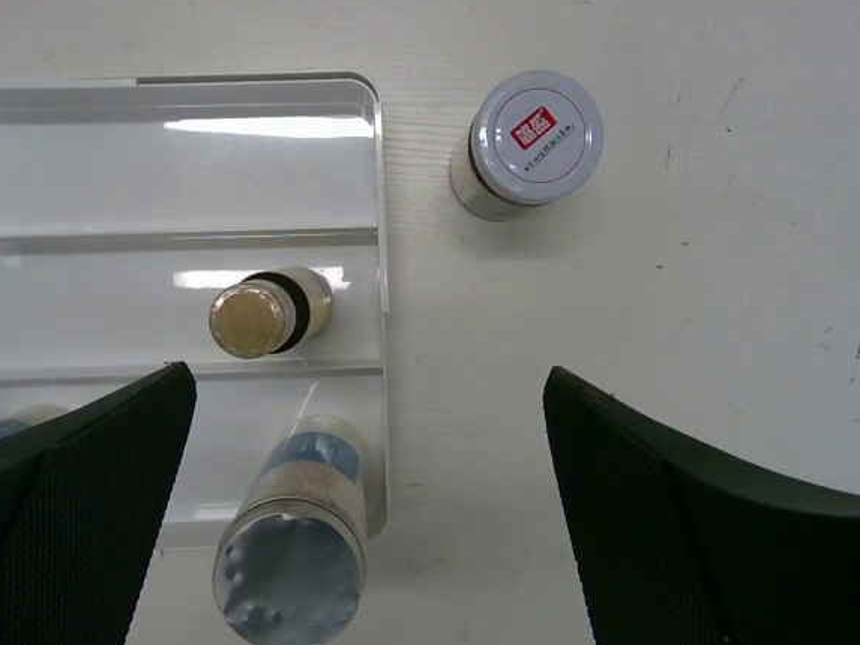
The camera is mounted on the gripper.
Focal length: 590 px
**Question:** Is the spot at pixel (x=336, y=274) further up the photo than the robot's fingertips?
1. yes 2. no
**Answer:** 1. yes

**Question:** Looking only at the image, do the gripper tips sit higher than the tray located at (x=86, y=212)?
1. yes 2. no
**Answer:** 2. no

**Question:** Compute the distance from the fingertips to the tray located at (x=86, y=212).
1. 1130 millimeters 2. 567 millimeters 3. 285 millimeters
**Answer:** 3. 285 millimeters

